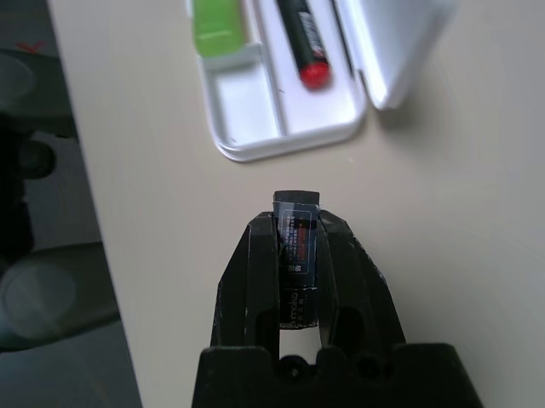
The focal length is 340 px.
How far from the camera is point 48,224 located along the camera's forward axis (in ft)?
3.12

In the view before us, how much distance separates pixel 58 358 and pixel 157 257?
0.96 meters

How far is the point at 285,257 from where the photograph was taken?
0.11m

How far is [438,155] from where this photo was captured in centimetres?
18.7

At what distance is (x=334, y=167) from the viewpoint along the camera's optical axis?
191 millimetres

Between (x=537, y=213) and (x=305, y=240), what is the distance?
14.4cm

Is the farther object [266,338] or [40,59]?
[40,59]

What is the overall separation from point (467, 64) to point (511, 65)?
0.078ft

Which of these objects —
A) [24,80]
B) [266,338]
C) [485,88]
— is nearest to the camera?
[266,338]

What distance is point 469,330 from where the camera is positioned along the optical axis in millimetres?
168

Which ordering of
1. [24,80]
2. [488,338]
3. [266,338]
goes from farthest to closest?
1. [24,80]
2. [488,338]
3. [266,338]

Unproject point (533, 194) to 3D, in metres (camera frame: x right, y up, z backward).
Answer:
(0.142, 0.005, -0.177)

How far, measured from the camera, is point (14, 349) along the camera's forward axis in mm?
327

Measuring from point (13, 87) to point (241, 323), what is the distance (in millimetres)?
417

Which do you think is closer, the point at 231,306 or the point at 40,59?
the point at 231,306

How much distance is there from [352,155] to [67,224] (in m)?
0.98

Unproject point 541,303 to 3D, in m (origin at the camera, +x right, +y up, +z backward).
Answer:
(0.138, -0.051, -0.167)

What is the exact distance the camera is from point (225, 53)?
189 mm

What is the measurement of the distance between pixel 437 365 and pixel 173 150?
0.17m

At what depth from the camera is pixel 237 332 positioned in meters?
0.08

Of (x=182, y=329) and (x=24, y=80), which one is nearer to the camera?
(x=182, y=329)

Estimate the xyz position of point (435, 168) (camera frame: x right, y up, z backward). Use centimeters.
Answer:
(9.3, 1.9, -18.5)

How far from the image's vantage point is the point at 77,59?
21.5 centimetres
